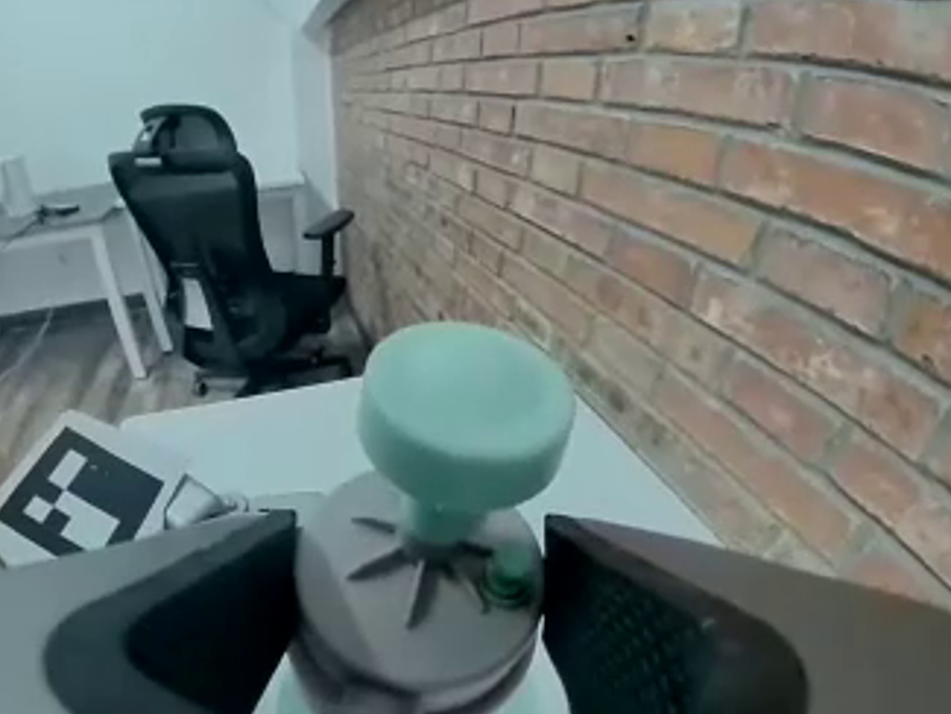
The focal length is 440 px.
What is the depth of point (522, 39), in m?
0.572
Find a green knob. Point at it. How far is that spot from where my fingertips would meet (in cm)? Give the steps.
Where the fingertips would meet: at (395, 516), depth ≈ 10.7 cm
Green knob: at (463, 402), depth ≈ 6.6 cm
Forward = object depth - fingertip depth = 6.6 - 10.7 = -4.1 cm
Right of the fingertips ≈ 1.3 cm
Down from the fingertips ≈ -3.9 cm
Total distance = sqrt(forward^2 + right^2 + down^2) = sqrt((-4.1)^2 + 1.3^2 + (-3.9)^2) = 5.8 cm
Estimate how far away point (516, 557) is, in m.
0.082
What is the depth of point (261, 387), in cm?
143.4
